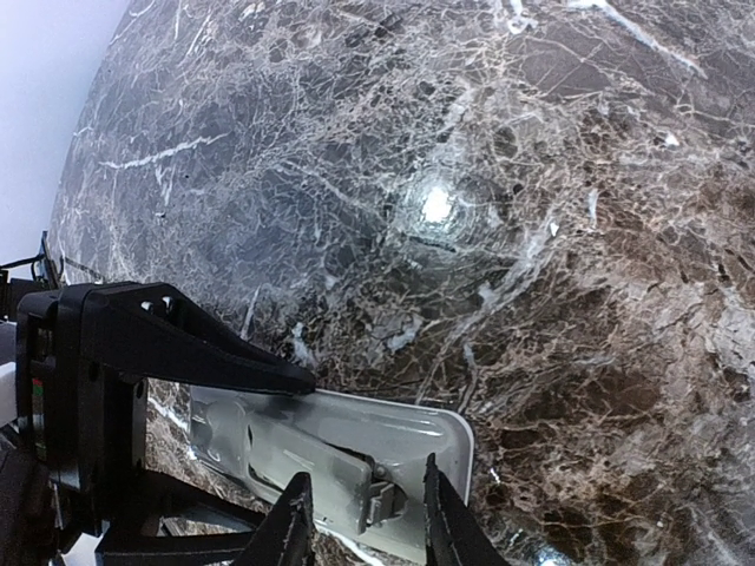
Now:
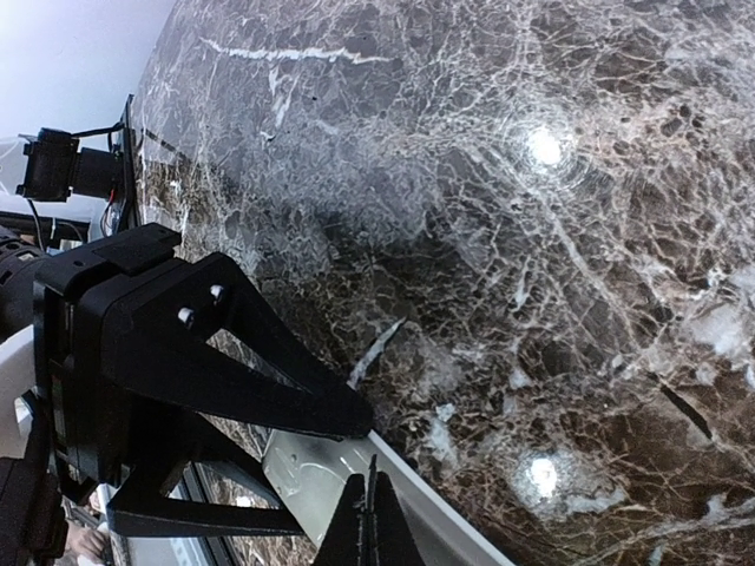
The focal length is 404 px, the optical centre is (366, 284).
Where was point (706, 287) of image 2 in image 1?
[414, 170]
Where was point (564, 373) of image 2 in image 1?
[353, 262]
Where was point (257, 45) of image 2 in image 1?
[144, 154]
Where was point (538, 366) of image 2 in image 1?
[338, 267]
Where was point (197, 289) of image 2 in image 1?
moved
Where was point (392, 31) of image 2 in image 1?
[227, 115]
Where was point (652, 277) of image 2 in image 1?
[383, 182]
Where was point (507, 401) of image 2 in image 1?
[328, 299]
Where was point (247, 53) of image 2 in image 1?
[137, 162]
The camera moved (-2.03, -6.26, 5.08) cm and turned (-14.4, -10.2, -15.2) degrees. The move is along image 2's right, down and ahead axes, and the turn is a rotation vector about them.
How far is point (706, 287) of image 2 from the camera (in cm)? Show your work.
Same point in image 1: (414, 170)
Lens distortion: too large to triangulate
Depth ≈ 6.6 cm
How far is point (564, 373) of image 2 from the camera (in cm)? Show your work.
Same point in image 1: (353, 262)
Lens distortion: too large to triangulate
Depth ≈ 8.8 cm
